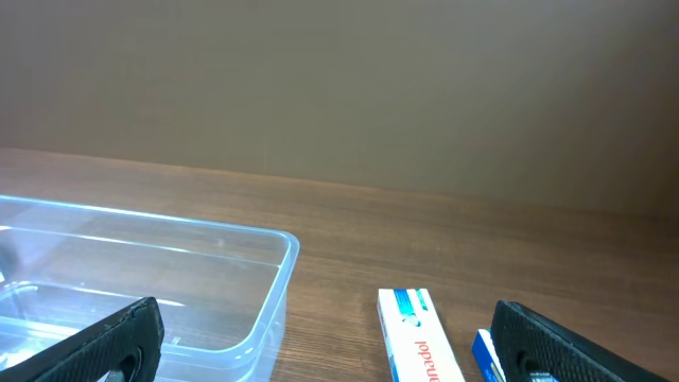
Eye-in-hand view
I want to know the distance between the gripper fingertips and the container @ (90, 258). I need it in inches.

Looks like 13.1in.

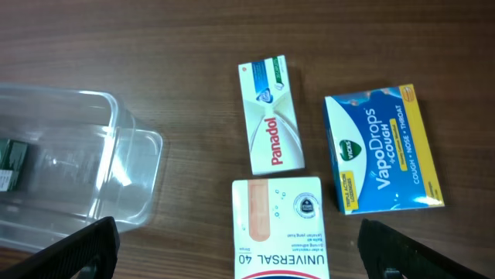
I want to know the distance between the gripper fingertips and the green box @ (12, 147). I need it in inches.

Looks like 14.1in.

